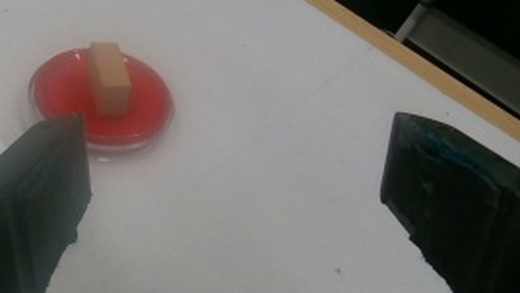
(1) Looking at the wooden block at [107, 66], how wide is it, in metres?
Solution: About 0.019 metres.
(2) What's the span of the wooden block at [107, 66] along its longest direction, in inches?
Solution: I'd put the wooden block at [107, 66] at 1.5 inches.
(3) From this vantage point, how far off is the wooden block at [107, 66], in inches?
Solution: I'd say 8.4 inches.
